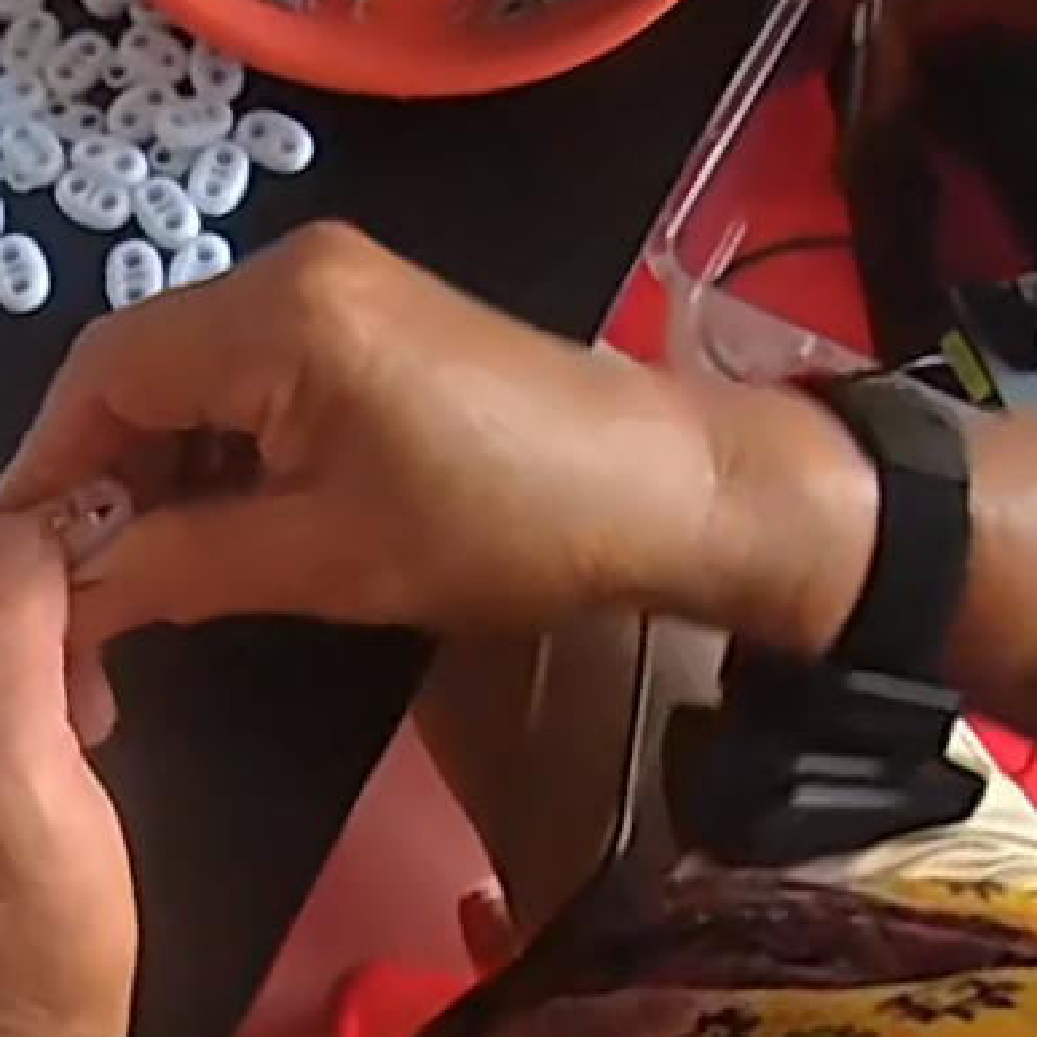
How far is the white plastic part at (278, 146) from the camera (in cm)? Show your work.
Opposite edges: (237, 123), (311, 160)
True size ≈ 2.3 cm
Size in the image = √((311 − 237)² + (160 − 123)²) = 83 px
Focal length ≈ 1500 px
Depth = focal length × true size / size in the image = 1500 × 2.3 / 83 = 41.6 cm
